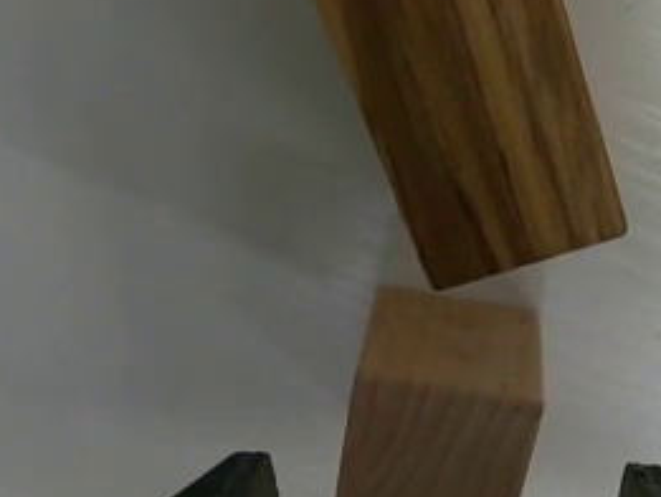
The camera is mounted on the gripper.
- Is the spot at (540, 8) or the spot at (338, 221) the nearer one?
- The spot at (540, 8)
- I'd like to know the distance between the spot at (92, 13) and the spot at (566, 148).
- ~78mm
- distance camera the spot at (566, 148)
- ~131mm
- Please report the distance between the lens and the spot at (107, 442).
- ~199mm
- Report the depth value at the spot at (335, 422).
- ~189mm
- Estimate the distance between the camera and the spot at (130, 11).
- ~162mm
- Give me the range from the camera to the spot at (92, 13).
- ~163mm
